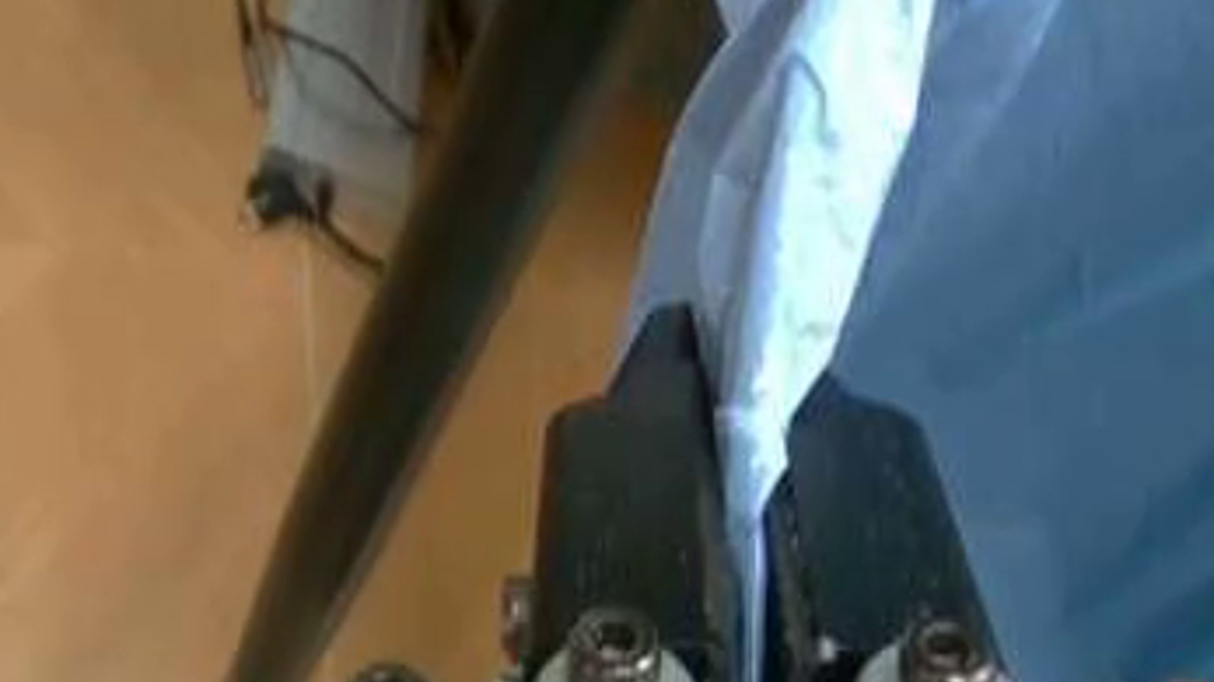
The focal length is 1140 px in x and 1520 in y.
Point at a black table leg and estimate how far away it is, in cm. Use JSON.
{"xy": [533, 89], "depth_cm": 36.5}
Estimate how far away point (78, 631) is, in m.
0.847
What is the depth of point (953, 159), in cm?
17.5
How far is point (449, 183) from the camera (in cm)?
40.1
